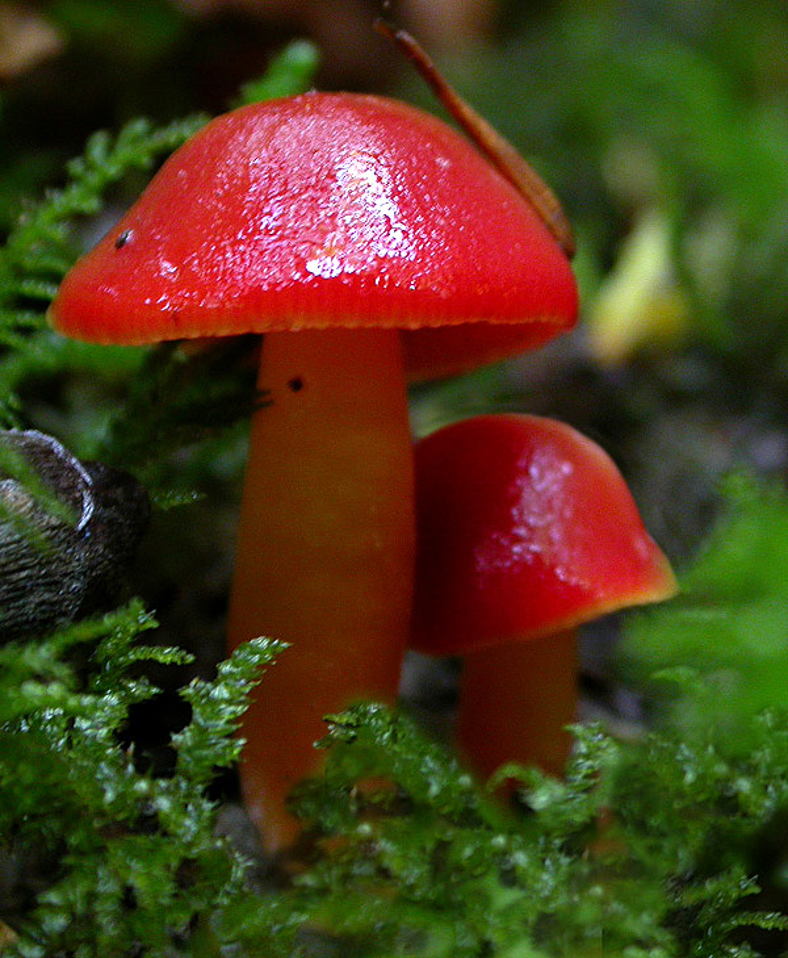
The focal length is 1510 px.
The mushroom cap at x=326, y=238 lies at roughly 0.094 m from the camera.
Seen from the camera, the mushroom stem at x=323, y=547 lies at a depth of 0.110 m.
The surface at x=395, y=134 appears at a camera distance of 0.101 m.
In camera coordinates, the surface at x=288, y=496 has a depth of 0.110 m.
From the look of it, the surface at x=390, y=379 is 0.112 m from the camera.
